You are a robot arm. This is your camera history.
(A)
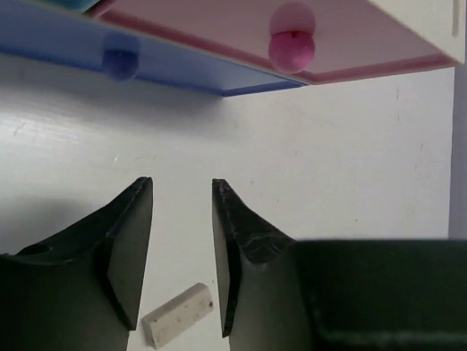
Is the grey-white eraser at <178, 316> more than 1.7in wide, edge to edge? no
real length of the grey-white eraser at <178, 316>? approximately 2.2in
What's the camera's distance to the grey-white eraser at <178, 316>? approximately 9.7in
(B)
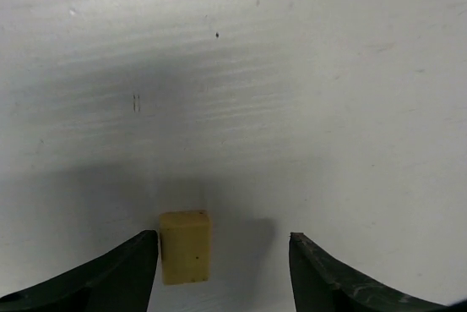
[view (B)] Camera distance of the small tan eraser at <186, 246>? approximately 5.8in
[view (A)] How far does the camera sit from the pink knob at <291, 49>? approximately 5.5in
